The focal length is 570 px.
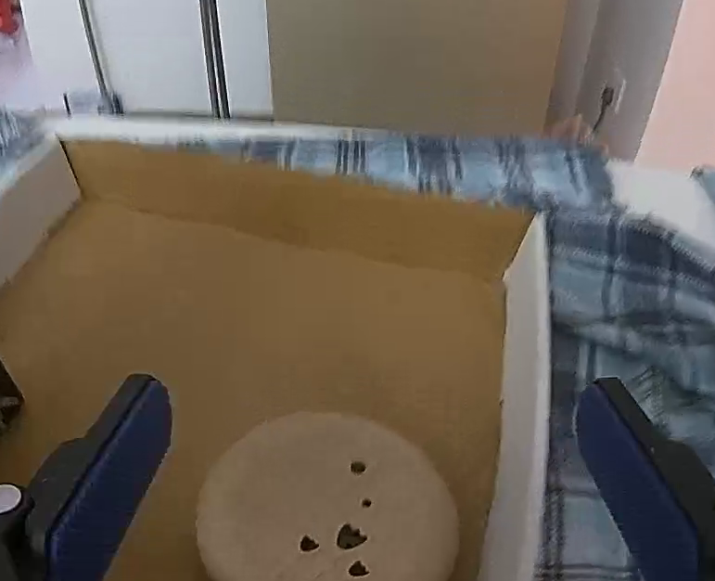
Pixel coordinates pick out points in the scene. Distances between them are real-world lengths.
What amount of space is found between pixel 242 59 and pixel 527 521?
155.0cm

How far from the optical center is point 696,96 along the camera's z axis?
3.224ft

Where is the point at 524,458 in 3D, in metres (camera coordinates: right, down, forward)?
(0.050, 0.052, 0.163)

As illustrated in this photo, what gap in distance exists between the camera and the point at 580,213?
268 mm

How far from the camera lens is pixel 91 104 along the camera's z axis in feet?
5.33

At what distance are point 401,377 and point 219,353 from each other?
7.2 cm

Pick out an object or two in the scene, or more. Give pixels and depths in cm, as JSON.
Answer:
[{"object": "open cardboard box", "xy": [277, 293], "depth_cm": 24.5}, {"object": "round beige sponge", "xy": [325, 530], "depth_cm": 16.3}]

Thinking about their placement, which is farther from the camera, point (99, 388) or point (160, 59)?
point (160, 59)

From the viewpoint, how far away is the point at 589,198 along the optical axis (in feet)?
1.01

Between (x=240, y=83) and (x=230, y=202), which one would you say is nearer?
(x=230, y=202)

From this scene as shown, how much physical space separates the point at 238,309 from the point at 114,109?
1.66m

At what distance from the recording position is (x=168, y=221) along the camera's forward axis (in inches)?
10.73

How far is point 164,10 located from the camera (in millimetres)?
1379

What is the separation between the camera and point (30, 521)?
0.07 m

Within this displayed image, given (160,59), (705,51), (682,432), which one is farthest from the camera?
(160,59)

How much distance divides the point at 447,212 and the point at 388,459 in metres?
0.11

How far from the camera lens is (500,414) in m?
0.21

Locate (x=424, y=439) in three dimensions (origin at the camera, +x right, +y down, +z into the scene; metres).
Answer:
(0.024, 0.055, 0.203)
